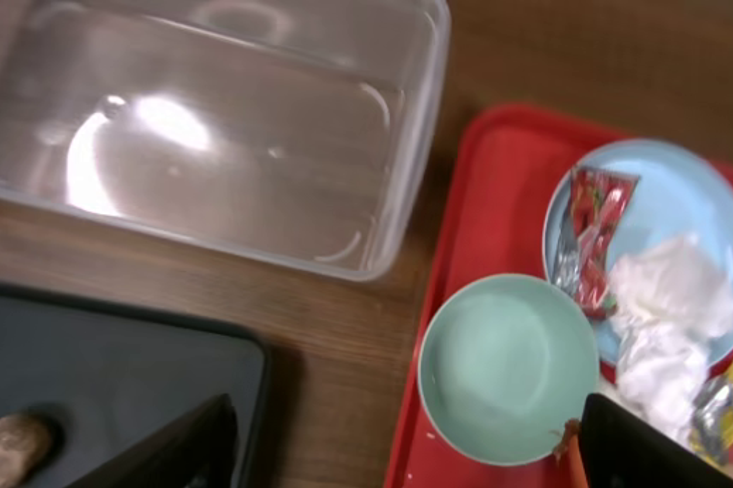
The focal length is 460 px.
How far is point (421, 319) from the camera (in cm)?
33.1
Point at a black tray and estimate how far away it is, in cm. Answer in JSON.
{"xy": [103, 366], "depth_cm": 30.0}
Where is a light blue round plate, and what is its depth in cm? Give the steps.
Position in the image: (507, 357)
Opposite edges: (449, 442), (562, 292)
Apparent size = sqrt((562 - 449)**2 + (442 - 292)**2) = 188 px
Actual size ~ 13.0 cm
Depth = focal length * actual size / apparent size = 460 * 13.0 / 188 = 31.8 cm
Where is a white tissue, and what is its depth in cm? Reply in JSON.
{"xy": [677, 303], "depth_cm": 31.3}
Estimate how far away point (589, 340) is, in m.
0.33
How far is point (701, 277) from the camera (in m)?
0.31
